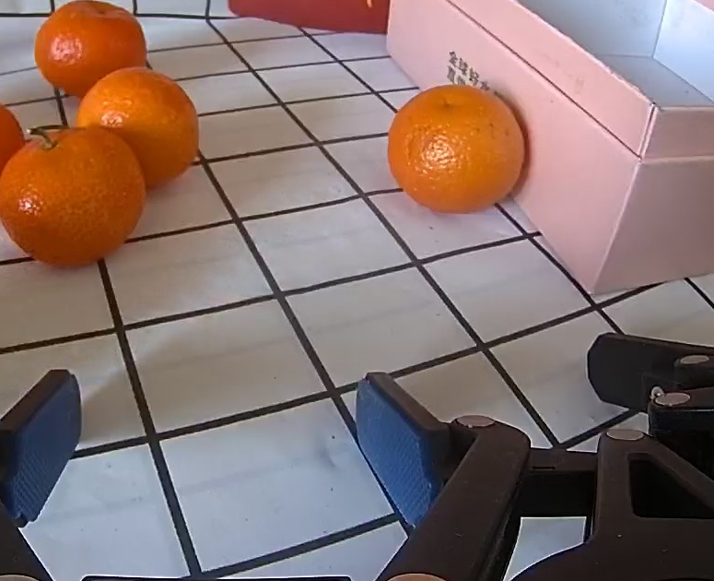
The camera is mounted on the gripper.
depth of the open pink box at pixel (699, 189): 0.20 m
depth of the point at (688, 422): 0.12 m
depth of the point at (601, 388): 0.18 m
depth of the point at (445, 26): 0.29 m
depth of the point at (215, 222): 0.23 m
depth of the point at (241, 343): 0.19 m
